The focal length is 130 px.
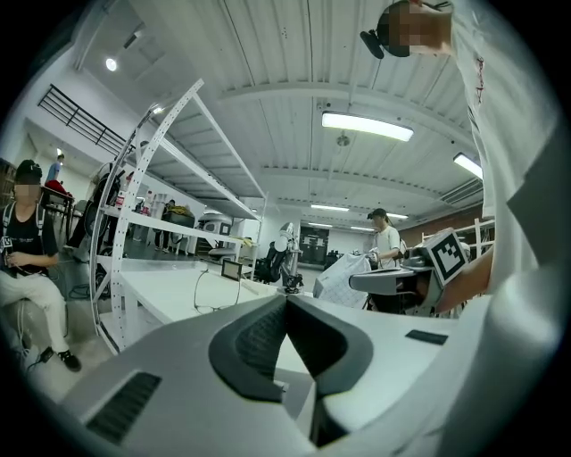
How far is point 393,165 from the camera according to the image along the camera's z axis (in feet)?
7.244

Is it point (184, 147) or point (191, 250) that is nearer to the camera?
point (184, 147)

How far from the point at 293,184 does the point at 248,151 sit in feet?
5.370

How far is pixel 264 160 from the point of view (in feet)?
9.578

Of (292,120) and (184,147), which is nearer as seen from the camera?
(184,147)

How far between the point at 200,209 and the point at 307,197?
3.542m

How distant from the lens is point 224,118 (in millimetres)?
1753

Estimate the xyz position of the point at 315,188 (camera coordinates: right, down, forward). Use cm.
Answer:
(92.0, -110.6, 385.7)

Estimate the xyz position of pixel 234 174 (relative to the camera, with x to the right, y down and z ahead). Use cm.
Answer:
(-66.2, -68.2, 165.7)

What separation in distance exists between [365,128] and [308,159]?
1.494 meters

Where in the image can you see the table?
(161, 299)

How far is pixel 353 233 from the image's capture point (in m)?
4.523

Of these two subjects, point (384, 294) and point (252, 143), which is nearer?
point (384, 294)

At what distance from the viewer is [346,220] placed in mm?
4347

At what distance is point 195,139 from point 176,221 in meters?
0.795

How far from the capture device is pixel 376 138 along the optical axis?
175.3 cm

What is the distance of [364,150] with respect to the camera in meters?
2.087

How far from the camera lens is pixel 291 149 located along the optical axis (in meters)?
2.459
